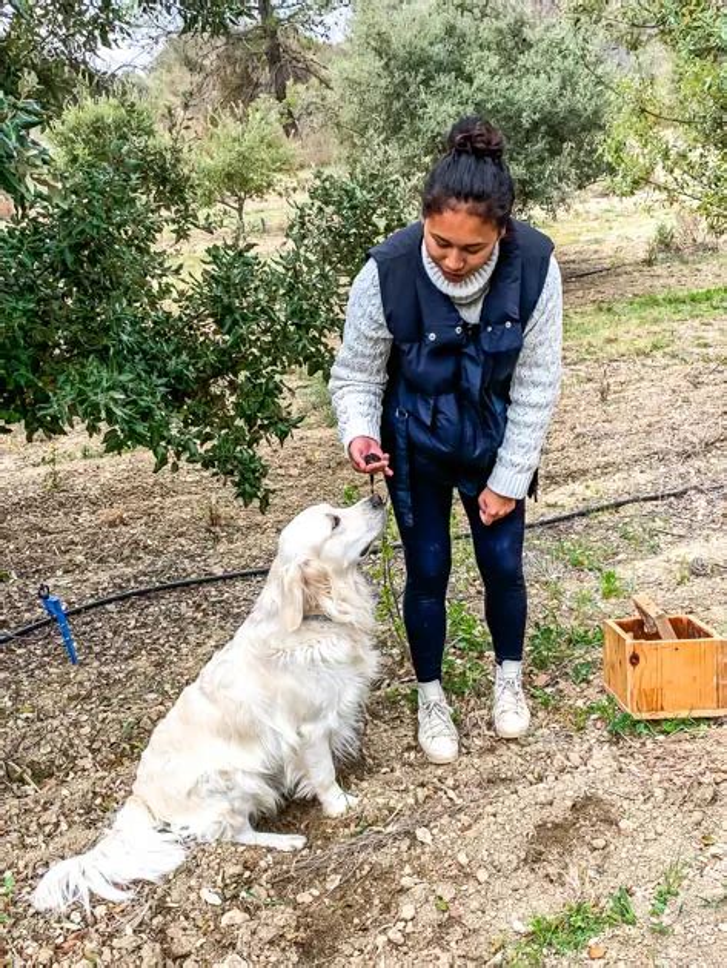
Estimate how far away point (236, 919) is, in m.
2.691
